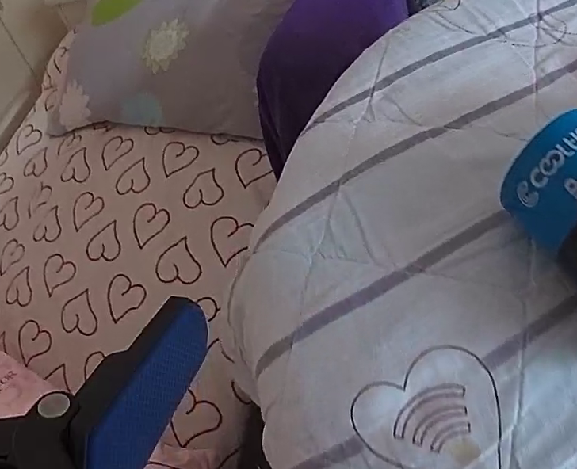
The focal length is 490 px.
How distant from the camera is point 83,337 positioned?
2.664ft

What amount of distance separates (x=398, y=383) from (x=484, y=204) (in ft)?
0.34

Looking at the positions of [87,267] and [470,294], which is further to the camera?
[87,267]

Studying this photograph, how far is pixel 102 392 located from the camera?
0.09 m

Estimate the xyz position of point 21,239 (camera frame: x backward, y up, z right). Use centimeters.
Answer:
(-99.3, -3.4, -61.1)

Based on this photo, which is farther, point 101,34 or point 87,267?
point 101,34

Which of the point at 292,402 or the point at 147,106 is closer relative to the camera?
the point at 292,402

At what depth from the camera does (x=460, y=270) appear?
22.8cm

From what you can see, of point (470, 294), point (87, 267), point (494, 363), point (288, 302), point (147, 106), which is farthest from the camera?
point (147, 106)

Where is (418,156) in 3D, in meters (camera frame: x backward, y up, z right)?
(-0.270, 0.045, 0.074)

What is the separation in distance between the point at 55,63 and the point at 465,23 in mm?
1293

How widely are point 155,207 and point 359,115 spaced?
0.68m

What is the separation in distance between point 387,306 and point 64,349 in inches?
30.09

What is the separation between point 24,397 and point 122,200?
476mm

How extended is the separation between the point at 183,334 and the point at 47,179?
1.12 meters

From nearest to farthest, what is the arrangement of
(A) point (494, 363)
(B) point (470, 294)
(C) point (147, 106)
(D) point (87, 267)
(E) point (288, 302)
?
(A) point (494, 363) → (B) point (470, 294) → (E) point (288, 302) → (D) point (87, 267) → (C) point (147, 106)

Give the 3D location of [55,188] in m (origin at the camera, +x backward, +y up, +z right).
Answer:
(-1.040, 0.083, -0.547)

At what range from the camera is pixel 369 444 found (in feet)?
0.65

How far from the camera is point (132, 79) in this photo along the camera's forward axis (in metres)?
0.99

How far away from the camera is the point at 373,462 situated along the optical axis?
0.20 metres

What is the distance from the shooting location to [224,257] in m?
0.81

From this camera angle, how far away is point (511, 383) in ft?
0.63

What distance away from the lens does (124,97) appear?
1017 millimetres
